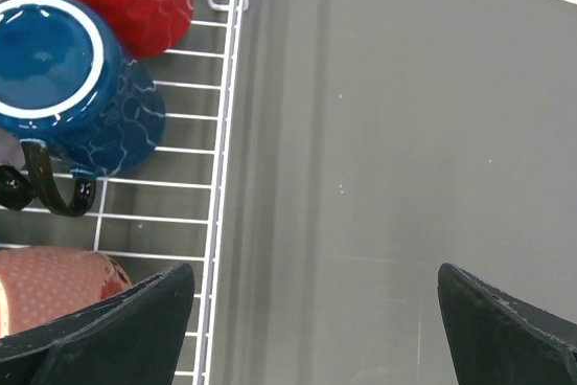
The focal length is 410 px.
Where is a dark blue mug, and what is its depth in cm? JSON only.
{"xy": [82, 106], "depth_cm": 21.6}
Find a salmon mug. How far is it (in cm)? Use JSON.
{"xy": [40, 284], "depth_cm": 19.9}
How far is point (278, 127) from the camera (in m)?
0.360
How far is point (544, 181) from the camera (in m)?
0.379
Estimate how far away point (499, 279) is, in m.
0.358
